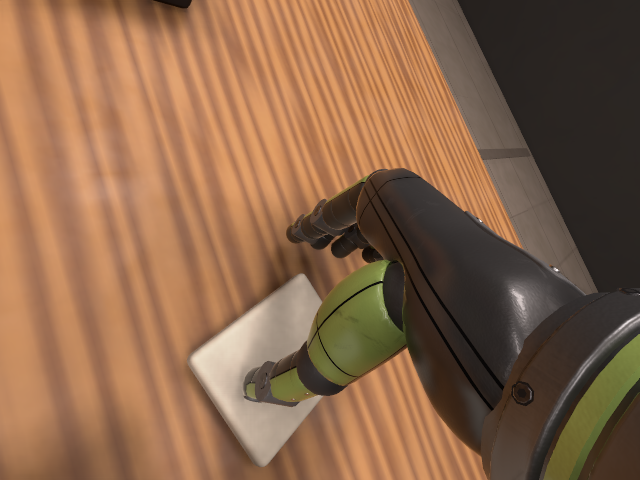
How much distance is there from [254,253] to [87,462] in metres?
0.13

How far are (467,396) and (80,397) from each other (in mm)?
157

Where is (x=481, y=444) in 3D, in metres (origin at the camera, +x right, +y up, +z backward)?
(0.034, -0.043, -0.069)

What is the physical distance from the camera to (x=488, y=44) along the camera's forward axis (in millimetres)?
3930

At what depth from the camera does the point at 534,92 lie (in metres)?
3.70

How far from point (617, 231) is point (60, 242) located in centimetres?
457.4

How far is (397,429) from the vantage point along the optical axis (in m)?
0.24

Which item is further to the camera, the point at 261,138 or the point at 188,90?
the point at 261,138

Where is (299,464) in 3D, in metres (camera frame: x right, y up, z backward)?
(-0.012, -0.130, -0.190)

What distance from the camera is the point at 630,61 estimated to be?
10.215 feet

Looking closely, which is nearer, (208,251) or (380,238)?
(380,238)

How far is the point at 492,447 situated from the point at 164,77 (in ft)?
0.84

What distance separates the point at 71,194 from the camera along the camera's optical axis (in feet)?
0.54

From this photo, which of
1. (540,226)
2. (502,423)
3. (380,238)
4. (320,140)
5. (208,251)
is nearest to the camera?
(502,423)

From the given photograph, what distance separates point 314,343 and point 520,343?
0.215 feet

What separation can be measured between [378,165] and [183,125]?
0.633ft

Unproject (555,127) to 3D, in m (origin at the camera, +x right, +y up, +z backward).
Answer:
(2.589, 1.237, -3.620)

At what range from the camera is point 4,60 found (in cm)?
16.7

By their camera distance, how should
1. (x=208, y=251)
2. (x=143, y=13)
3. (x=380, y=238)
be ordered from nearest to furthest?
(x=380, y=238)
(x=208, y=251)
(x=143, y=13)

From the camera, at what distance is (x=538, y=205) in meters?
3.36

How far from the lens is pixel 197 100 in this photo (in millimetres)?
230

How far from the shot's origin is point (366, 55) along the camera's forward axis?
0.40 meters

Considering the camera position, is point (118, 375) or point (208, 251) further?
point (208, 251)
